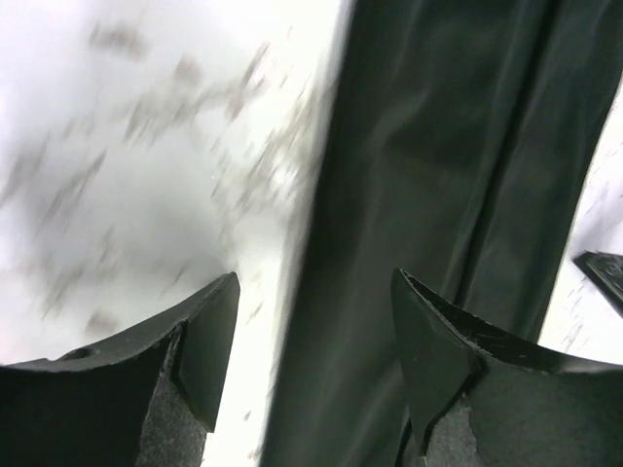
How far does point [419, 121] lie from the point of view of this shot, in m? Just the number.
0.177
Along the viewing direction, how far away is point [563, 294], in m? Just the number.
0.338
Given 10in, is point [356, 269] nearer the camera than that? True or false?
True
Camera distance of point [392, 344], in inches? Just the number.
8.3
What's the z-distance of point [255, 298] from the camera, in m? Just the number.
0.163
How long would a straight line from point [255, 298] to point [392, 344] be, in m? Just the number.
0.091
